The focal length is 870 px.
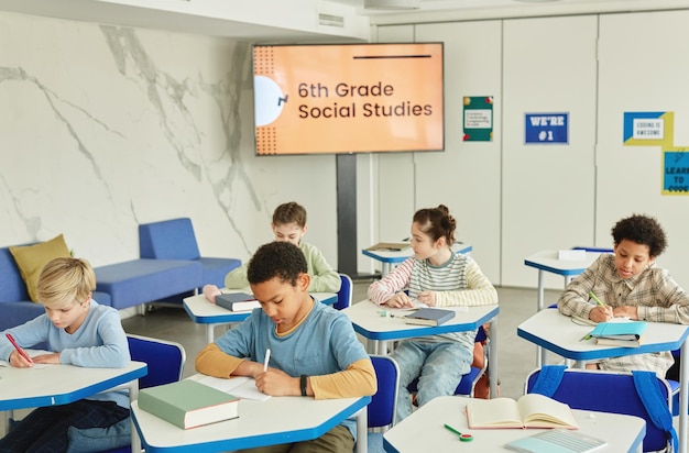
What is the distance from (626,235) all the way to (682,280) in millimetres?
4377

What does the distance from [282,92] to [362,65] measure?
837 millimetres

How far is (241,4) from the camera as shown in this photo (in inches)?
283

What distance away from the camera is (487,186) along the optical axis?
8.72 metres

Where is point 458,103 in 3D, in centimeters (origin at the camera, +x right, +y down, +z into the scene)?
(115, -124, 875)

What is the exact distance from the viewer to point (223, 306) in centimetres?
448

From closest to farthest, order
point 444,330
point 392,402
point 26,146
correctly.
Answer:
point 392,402
point 444,330
point 26,146

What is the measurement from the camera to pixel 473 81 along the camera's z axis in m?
8.64

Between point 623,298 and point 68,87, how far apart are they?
4645 mm

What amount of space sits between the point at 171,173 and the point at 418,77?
258 cm

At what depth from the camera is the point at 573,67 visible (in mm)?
8203

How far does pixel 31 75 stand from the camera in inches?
256

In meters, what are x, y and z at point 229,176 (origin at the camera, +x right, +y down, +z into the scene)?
(-1.15, -0.50, 8.65)

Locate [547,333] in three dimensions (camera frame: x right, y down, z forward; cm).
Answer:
(87, 46, 374)

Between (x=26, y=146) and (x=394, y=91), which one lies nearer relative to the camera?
(x=26, y=146)

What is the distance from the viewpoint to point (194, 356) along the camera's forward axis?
6246 mm

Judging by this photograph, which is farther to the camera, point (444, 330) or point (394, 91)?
point (394, 91)

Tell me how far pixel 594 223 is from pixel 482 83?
176 centimetres

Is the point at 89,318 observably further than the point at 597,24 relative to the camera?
No

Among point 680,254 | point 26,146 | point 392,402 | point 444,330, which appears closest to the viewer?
point 392,402

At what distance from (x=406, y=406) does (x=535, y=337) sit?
2.20ft

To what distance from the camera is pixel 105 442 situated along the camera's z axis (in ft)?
10.2

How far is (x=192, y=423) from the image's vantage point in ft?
8.43
